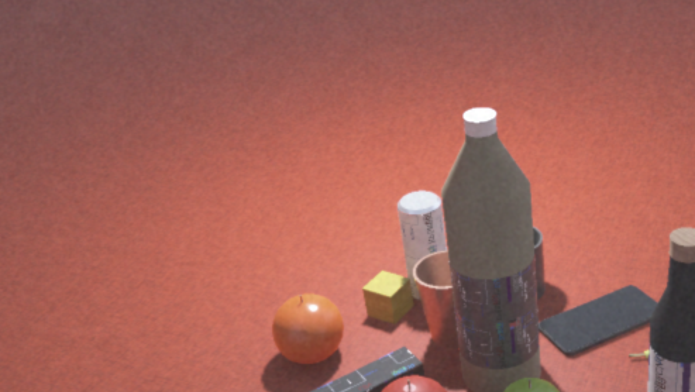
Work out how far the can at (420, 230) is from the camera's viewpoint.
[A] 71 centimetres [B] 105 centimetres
[B] 105 centimetres
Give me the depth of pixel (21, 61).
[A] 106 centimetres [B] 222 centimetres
[B] 222 centimetres
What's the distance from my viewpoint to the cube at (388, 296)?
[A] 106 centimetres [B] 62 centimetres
[A] 106 centimetres
